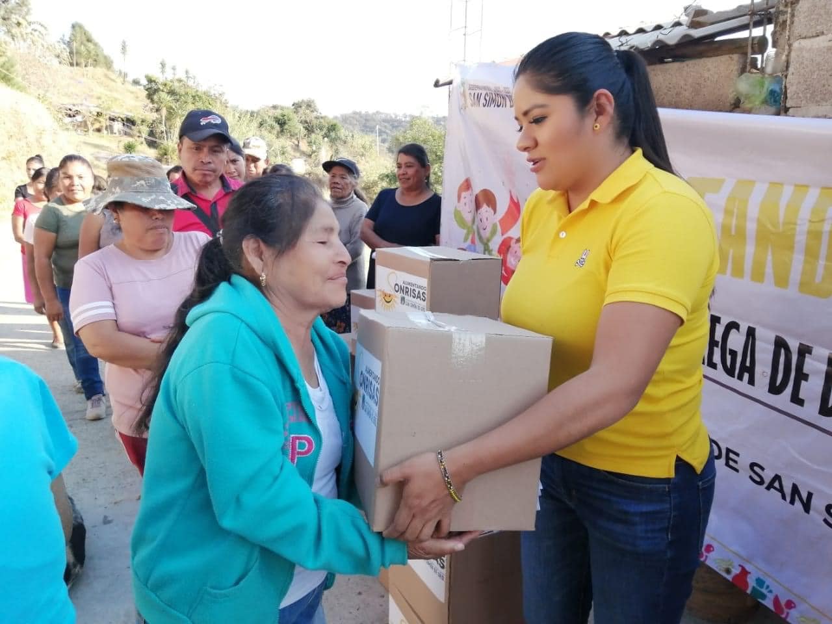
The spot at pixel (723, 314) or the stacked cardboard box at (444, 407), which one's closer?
The stacked cardboard box at (444, 407).
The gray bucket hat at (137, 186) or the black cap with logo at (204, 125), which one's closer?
The gray bucket hat.
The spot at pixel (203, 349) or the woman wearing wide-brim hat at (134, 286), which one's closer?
The spot at pixel (203, 349).
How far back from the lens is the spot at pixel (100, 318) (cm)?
207.6 cm.
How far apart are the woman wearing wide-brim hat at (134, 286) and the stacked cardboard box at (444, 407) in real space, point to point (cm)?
116.8 cm.
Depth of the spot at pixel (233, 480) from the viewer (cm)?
130.1 cm.
